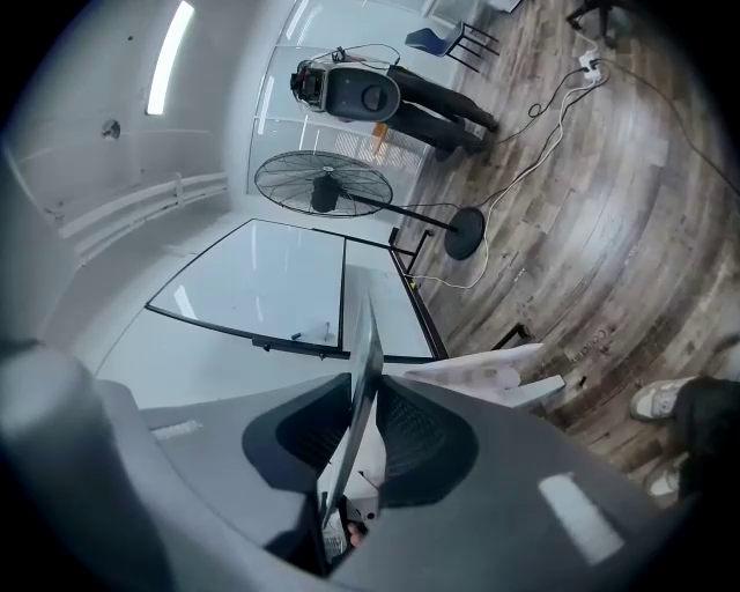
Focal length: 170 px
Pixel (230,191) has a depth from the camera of 194 cm.
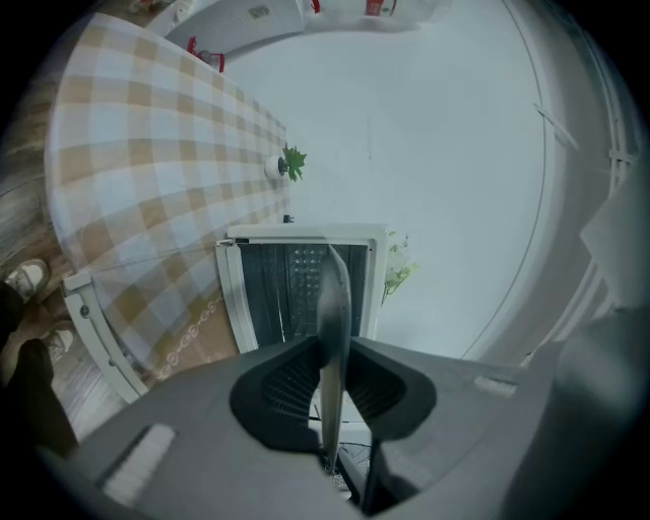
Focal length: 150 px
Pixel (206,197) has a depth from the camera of 19 cm.
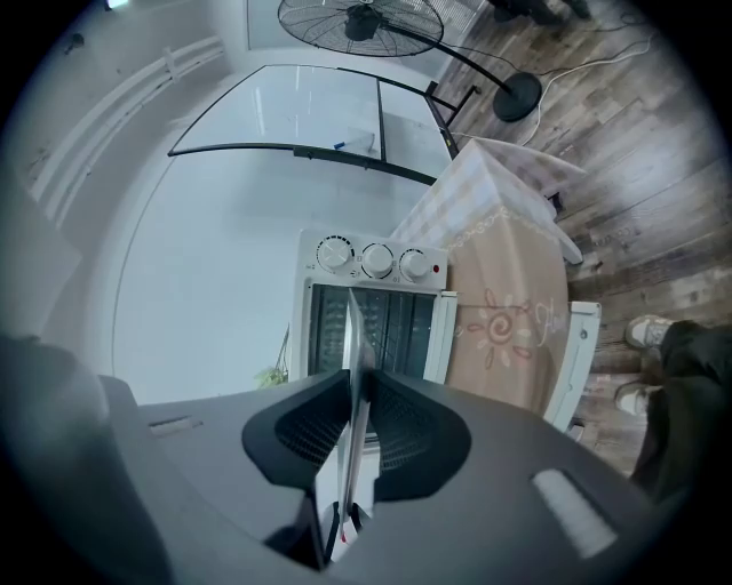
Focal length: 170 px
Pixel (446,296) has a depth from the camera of 28 cm.
